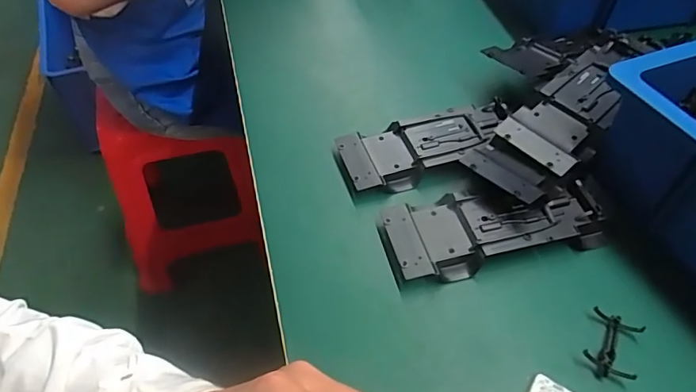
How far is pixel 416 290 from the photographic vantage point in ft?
1.25

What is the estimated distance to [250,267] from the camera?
1.15m

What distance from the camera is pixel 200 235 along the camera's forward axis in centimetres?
113.0

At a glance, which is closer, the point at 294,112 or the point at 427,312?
the point at 427,312

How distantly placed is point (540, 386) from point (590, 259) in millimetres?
130

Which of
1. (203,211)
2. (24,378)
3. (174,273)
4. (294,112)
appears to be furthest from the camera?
(203,211)

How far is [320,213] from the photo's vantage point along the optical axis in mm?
432

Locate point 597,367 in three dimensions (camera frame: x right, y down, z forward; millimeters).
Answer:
(176, 121, 337)

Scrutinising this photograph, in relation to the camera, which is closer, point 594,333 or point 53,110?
point 594,333

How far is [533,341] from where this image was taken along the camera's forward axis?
0.35 m

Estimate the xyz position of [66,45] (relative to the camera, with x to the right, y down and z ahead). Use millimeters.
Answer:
(-917, -489, 1552)

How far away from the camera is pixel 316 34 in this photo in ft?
1.99

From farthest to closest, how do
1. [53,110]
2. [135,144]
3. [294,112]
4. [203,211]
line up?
1. [53,110]
2. [203,211]
3. [135,144]
4. [294,112]

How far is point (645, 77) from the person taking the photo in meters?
0.39

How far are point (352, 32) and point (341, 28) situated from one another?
17 mm

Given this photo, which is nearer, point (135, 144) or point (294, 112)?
point (294, 112)

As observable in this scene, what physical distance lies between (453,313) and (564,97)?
9.21 inches

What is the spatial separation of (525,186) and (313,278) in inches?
7.54

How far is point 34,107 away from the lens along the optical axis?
169.3 cm

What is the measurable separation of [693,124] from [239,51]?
466 millimetres

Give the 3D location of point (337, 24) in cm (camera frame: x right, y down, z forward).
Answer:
(-1.4, -22.5, 62.5)

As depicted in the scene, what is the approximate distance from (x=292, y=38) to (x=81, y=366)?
1.457 ft

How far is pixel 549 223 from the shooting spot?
396 mm
